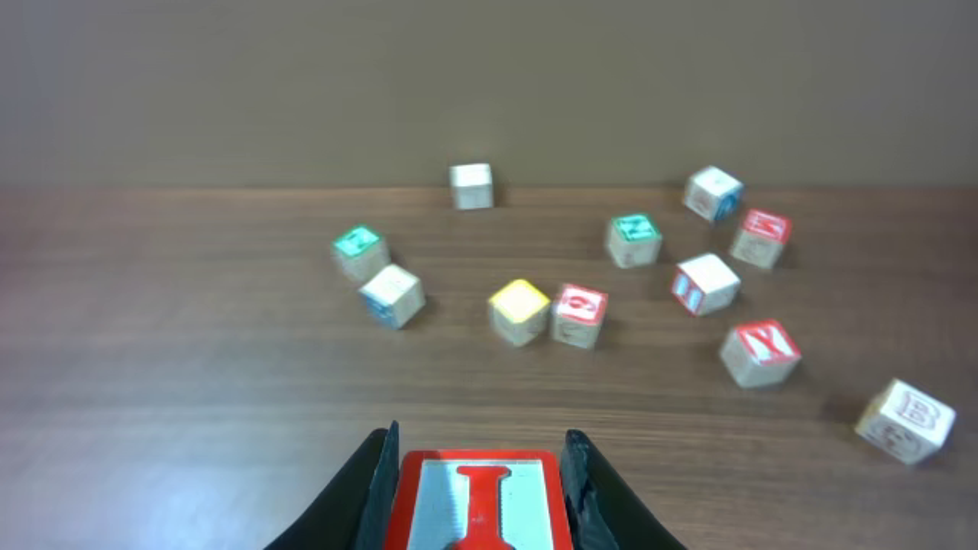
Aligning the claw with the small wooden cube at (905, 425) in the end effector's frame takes 0.237m right and 0.122m down.
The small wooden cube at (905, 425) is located 0.304m from the end effector's fingertips.
